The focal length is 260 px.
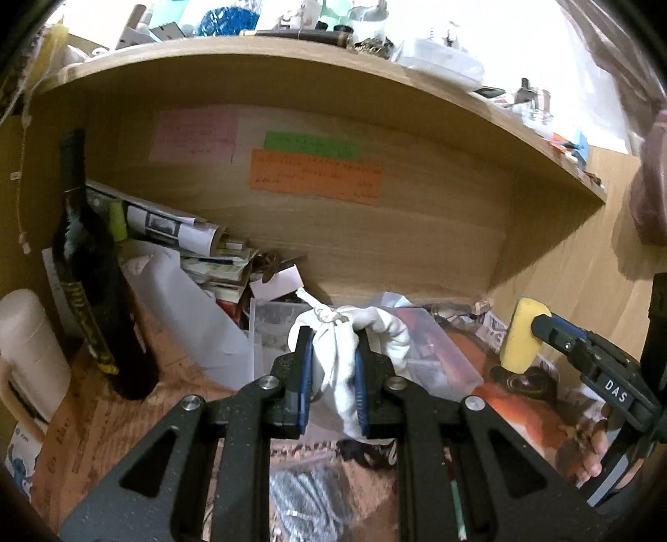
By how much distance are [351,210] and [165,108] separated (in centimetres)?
34.5

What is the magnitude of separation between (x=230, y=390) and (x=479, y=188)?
522mm

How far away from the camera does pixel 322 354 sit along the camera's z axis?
0.10 metres

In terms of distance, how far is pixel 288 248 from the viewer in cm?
41.1

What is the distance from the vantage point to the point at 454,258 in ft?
1.57

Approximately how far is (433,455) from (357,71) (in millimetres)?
197

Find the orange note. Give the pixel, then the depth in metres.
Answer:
(316, 177), 0.367 metres

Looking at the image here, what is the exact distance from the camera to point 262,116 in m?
0.31

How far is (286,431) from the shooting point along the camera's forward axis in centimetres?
6.3

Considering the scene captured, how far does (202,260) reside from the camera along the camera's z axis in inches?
11.16

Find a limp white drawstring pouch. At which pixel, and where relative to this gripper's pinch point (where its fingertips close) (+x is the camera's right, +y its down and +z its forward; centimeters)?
[342, 359], offset (0.4, 0.1, -3.0)

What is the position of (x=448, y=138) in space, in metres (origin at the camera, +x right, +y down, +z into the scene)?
(0.165, -0.190, 0.305)

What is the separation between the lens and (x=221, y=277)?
28.4 centimetres

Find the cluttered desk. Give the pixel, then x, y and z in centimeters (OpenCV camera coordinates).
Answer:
(138,421), at (-21.7, 16.7, 18.5)

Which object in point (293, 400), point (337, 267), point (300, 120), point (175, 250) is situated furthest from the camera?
point (337, 267)

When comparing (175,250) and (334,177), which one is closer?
(175,250)

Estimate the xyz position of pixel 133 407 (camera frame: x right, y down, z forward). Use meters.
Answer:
(-0.232, 0.158, 0.198)

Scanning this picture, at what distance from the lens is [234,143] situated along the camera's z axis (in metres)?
0.32

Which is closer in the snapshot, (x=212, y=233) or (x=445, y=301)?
(x=212, y=233)

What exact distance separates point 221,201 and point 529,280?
589 millimetres
